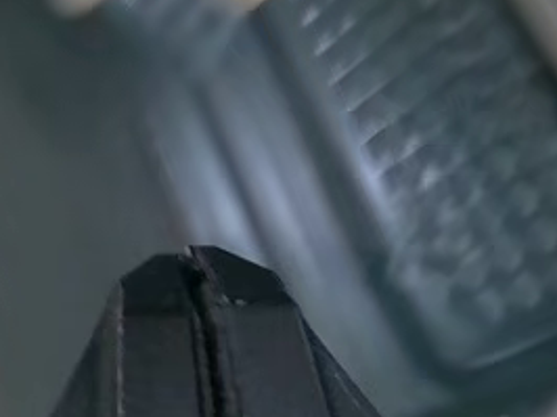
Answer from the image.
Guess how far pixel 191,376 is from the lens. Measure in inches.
2.7 in.
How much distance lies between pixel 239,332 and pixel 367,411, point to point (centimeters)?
Approximately 1.3 cm.
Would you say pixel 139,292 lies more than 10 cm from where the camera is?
no
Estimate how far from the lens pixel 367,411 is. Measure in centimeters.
The depth is 7.1 cm.
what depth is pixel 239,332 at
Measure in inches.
Around 2.9 in.
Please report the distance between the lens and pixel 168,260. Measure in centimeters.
It's roughly 8.7 cm from the lens.
